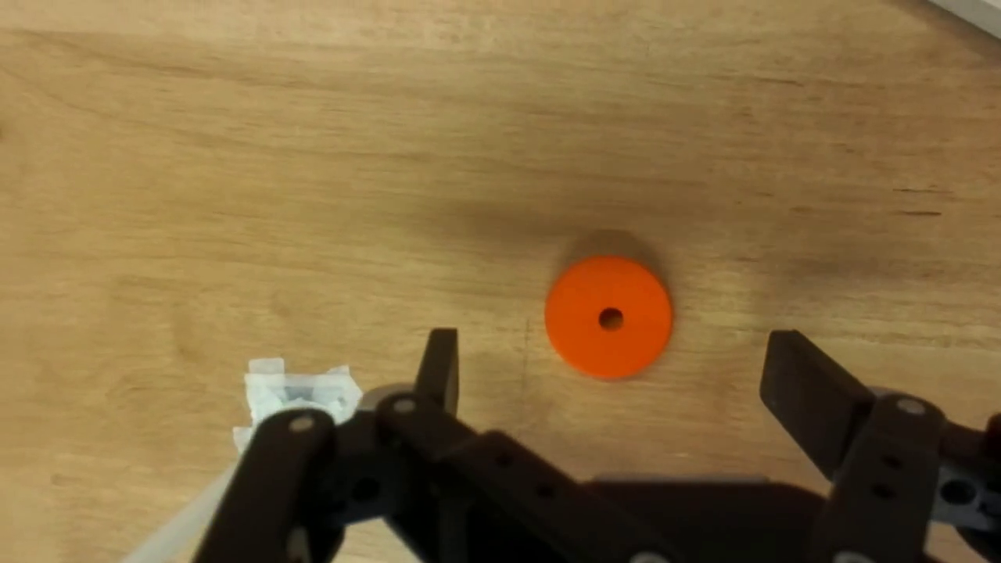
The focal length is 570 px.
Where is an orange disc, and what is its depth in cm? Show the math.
Position in the image: (606, 302)
Edge pixels: (564, 272), (652, 360)
Apparent size = √((652 - 564)² + (360 - 272)²) = 124 px
Real size ≈ 3.7 cm
Distance = focal length · real size / apparent size = 570 · 3.7 / 124 = 17.0 cm
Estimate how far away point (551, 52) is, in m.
0.167
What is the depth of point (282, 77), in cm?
17.7
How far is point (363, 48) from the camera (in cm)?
17.3
